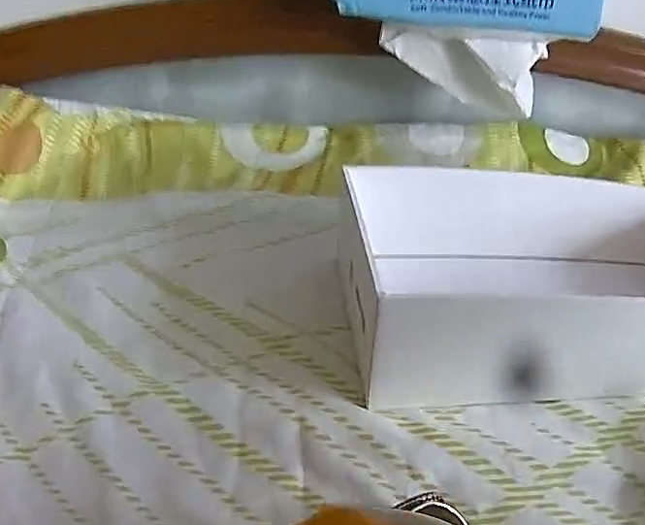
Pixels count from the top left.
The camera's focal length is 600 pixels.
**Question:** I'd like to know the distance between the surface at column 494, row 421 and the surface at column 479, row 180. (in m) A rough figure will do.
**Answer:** Roughly 0.11 m.

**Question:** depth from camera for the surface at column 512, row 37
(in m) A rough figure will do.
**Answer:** Roughly 0.32 m.

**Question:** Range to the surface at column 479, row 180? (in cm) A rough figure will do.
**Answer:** Roughly 25 cm.

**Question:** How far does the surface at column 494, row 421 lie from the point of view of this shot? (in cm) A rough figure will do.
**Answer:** Roughly 19 cm.

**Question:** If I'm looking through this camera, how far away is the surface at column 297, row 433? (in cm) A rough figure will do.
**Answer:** Roughly 18 cm.

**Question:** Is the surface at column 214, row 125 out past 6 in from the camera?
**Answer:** Yes.

